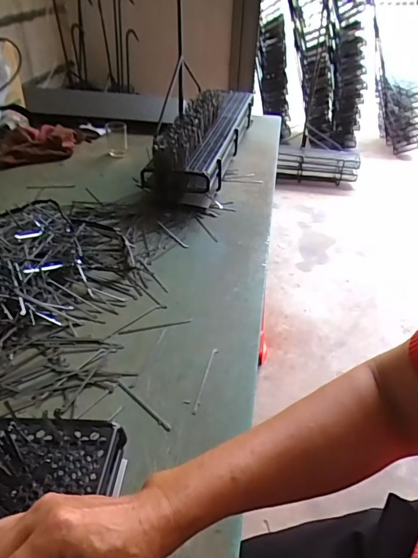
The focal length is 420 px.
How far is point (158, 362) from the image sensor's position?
57.8 cm

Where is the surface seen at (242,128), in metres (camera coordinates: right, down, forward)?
(0.106, -0.472, 1.320)

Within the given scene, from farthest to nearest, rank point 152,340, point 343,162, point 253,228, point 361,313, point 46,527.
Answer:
point 343,162 > point 361,313 > point 253,228 > point 152,340 > point 46,527

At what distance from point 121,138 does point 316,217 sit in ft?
4.408

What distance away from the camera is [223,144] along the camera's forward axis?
104.3cm

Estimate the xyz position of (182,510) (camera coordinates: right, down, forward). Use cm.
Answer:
(-1.7, 14.9, 27.2)

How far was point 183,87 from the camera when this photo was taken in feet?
4.016

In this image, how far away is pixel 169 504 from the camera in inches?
10.81

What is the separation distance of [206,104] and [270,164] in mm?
233

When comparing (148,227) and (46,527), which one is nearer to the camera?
(46,527)

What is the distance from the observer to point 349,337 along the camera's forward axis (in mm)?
1479

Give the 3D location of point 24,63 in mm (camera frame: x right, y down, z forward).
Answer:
(-852, -996, 1949)

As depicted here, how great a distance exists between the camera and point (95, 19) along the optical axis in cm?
180.1

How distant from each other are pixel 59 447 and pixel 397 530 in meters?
0.330

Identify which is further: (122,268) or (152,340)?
(122,268)

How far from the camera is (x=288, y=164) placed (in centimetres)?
257.3

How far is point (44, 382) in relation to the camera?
1.795 ft

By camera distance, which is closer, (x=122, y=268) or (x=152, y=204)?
(x=122, y=268)

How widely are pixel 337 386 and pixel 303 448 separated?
0.213 feet

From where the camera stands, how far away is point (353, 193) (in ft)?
8.412

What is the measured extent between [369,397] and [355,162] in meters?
2.531

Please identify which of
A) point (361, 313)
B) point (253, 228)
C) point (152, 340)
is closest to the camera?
point (152, 340)

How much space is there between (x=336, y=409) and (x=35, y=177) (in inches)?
36.92
